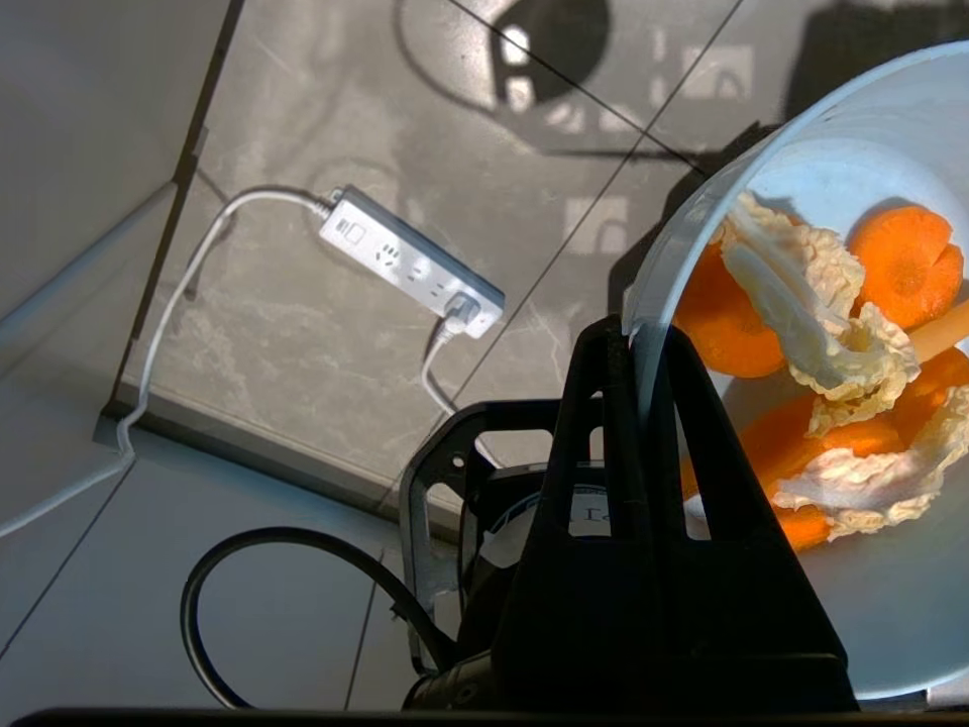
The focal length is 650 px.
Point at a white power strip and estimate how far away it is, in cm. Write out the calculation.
Location: (361, 230)
Endpoints: (332, 209), (498, 319)
Apparent span = √((498 - 332)² + (319 - 209)²) = 199 px
Real span ≈ 21.0 cm
Distance = focal length · real span / apparent span = 650 · 21.0 / 199 = 68.6 cm
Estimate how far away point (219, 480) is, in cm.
85.3
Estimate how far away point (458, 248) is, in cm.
73.2
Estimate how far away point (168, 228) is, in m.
0.701
